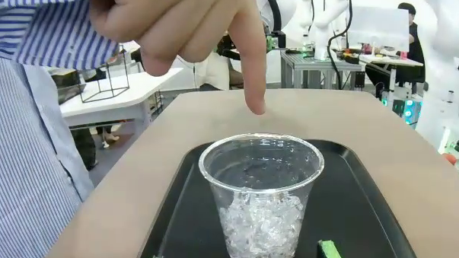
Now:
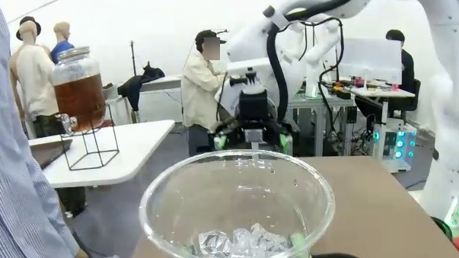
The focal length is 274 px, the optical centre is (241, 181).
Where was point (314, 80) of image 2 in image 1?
[323, 44]
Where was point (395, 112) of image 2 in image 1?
[405, 84]
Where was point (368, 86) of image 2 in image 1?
[376, 53]
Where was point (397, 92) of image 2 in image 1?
[405, 61]
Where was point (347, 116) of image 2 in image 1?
[355, 80]
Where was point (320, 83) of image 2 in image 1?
[329, 47]
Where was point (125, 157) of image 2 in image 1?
[135, 90]
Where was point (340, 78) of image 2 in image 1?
[350, 47]
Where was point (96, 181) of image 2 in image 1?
[105, 106]
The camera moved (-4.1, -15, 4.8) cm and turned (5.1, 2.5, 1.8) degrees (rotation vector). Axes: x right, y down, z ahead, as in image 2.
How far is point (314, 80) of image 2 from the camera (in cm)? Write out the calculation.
Match in image 1: (323, 44)
Lens distortion: too large to triangulate
Depth ~ 221.1 cm
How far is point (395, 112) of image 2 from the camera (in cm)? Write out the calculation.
Match in image 1: (405, 84)
Lens distortion: too large to triangulate
Depth ~ 287.6 cm
